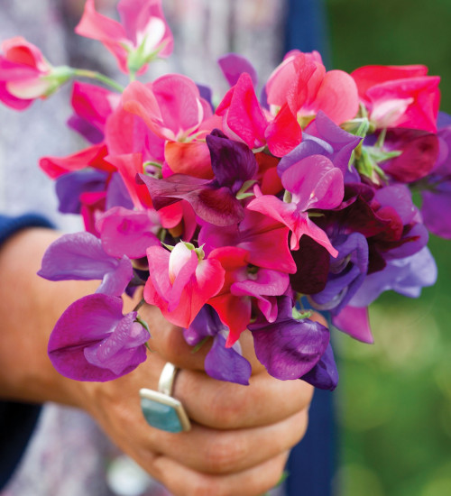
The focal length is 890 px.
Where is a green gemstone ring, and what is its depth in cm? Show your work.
Location: (164, 404)
Edges: (164, 365), (169, 431)
Size in pixels = sqrt((169 - 164)^2 + (431 - 365)^2) = 66 px
Physical size ≈ 2.5 cm
Distance from the camera = focal length * physical size / size in pixels = 890 * 2.5 / 66 = 33.7 cm
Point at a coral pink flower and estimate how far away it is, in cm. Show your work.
Location: (175, 120)
Edges: (151, 83), (212, 176)
Size in pixels = sqrt((212 - 151)^2 + (176 - 83)^2) = 111 px
Physical size ≈ 3.6 cm
Distance from the camera = focal length * physical size / size in pixels = 890 * 3.6 / 111 = 28.9 cm
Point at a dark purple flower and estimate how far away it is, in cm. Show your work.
Location: (207, 190)
Edges: (154, 206), (256, 162)
Size in pixels = sqrt((256 - 154)^2 + (206 - 162)^2) = 111 px
Physical size ≈ 3.3 cm
Distance from the camera = focal length * physical size / size in pixels = 890 * 3.3 / 111 = 26.5 cm
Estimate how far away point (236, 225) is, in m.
0.268
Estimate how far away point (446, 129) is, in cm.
30.9
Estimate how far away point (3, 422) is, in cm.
43.2
